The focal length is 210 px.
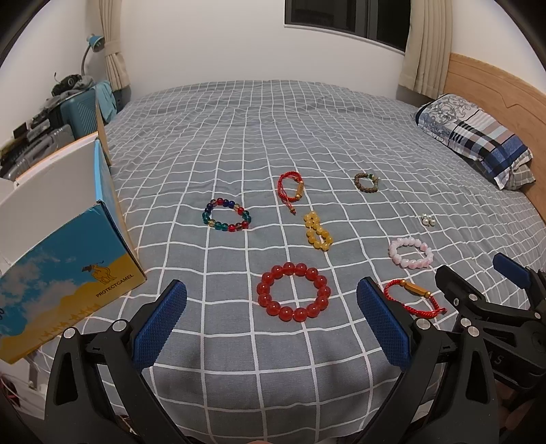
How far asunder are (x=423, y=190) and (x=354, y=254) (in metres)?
0.281

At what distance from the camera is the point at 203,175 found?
35.7 cm

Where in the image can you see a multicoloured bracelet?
[228,215]

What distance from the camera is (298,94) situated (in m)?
0.856

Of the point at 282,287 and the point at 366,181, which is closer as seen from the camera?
the point at 282,287

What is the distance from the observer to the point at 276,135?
54.5cm

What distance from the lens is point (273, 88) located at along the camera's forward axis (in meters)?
0.905

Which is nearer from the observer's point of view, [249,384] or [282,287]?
[249,384]

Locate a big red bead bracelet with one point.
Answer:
(293, 292)

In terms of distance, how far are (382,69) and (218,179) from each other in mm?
1324

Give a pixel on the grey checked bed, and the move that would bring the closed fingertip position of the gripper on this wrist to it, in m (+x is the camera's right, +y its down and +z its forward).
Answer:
(239,137), offset (-0.085, -0.267, 0.391)

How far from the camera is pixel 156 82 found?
2.943 ft

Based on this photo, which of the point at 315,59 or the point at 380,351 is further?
the point at 315,59

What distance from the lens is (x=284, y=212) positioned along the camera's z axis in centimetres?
29.5

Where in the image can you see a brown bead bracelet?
[366,182]

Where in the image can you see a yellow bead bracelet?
[317,231]

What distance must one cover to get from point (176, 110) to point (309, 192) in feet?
2.632

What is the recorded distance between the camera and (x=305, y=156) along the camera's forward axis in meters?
0.427

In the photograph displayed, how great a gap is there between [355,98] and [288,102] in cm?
39.9

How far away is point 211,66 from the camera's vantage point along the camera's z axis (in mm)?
895

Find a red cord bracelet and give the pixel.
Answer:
(290, 188)

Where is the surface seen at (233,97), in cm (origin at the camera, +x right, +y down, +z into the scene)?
(-17.7, -59.1, 84.0)

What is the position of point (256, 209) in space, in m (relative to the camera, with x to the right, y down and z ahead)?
(-0.021, -0.022, 0.298)
